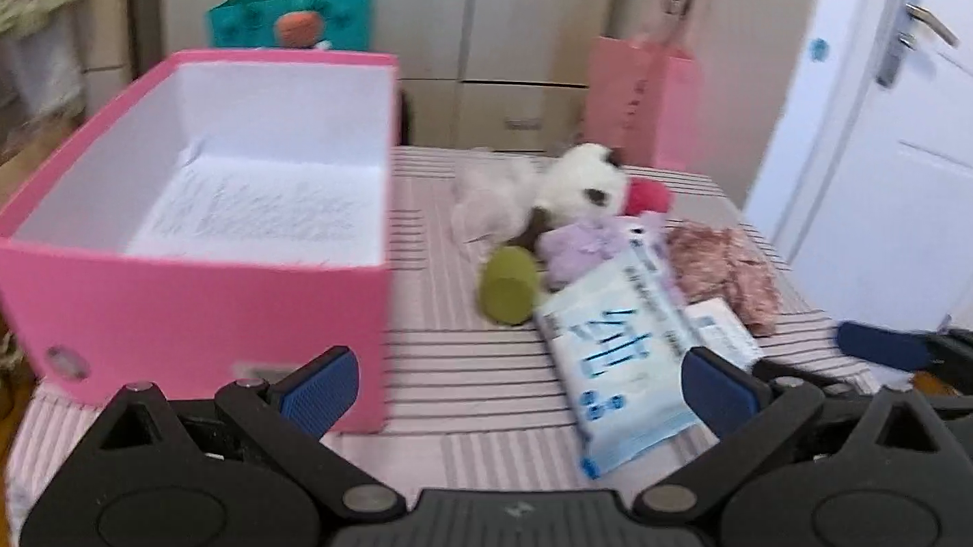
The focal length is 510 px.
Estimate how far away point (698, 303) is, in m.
0.334
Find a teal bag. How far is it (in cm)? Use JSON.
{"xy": [242, 21], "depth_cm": 76.1}
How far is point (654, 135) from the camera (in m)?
0.866
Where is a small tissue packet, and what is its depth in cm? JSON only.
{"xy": [618, 339], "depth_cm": 27.4}
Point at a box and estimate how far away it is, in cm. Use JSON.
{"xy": [203, 237], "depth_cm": 33.1}
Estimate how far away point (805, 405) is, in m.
0.082
